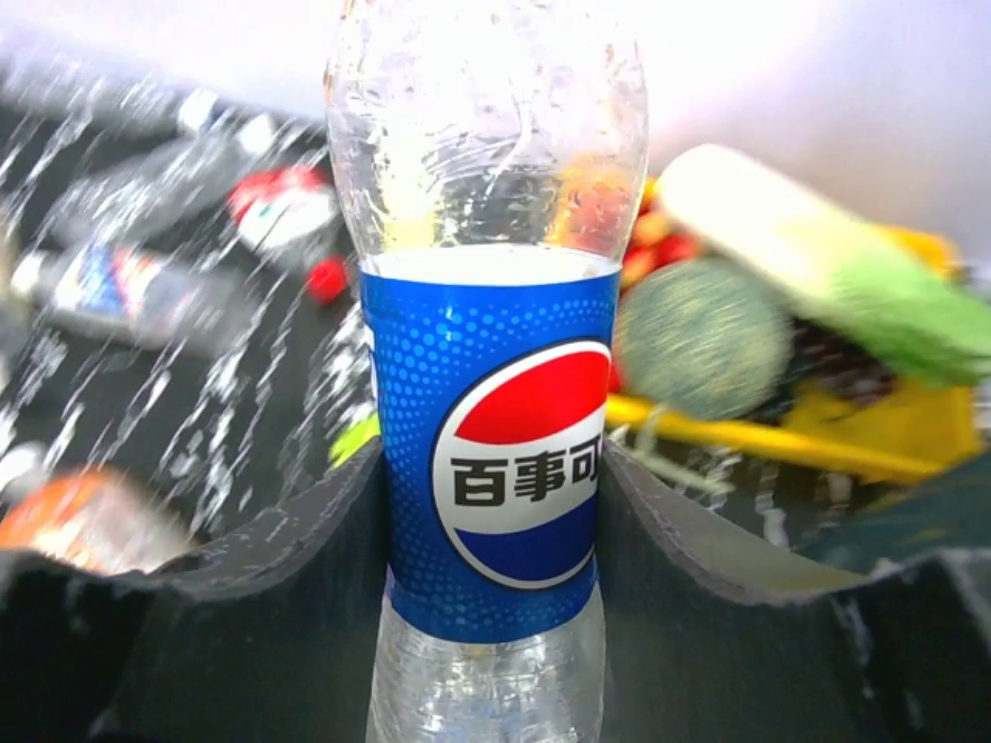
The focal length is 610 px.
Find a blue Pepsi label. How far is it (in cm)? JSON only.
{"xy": [493, 372], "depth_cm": 11.0}
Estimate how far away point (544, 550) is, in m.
0.12
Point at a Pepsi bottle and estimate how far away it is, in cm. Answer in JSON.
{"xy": [486, 123], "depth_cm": 10.0}
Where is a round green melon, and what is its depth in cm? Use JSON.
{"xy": [703, 332], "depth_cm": 39.4}
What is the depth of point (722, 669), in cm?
6.2
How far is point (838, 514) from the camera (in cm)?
51.7
